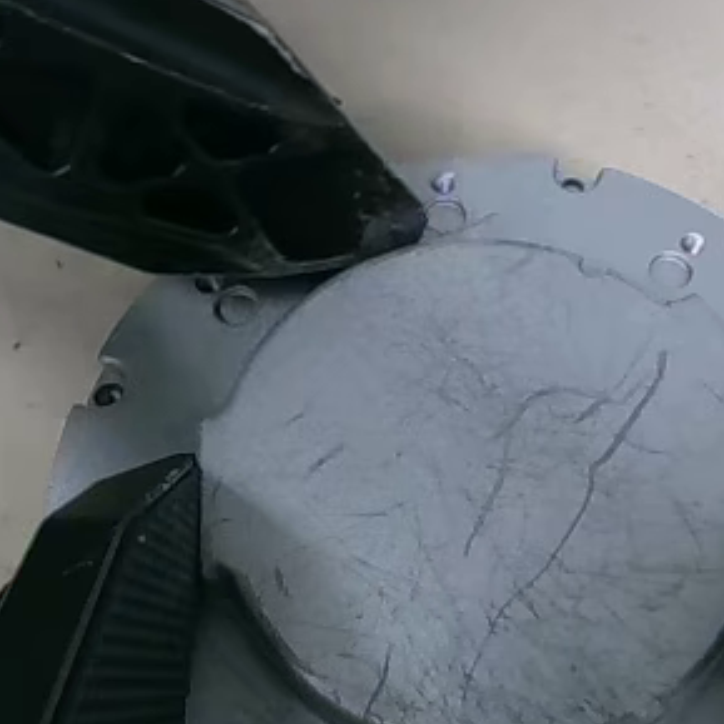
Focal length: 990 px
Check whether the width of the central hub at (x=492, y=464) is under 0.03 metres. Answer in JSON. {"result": false}
